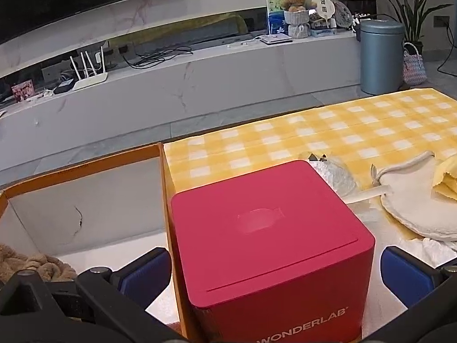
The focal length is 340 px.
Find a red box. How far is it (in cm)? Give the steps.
Position in the image: (275, 256)
Edge pixels: (183, 277), (374, 241)
Size in the image = sqrt((374 - 183)^2 + (277 - 241)^2) = 194 px
Real size ≈ 11.6 cm
Distance = focal length * real size / size in the image = 340 * 11.6 / 194 = 20.3 cm
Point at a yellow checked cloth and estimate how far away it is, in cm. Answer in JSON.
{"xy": [386, 129], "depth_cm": 55.7}
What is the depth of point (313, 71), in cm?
177.3
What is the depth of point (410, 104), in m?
0.643
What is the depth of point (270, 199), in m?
0.247
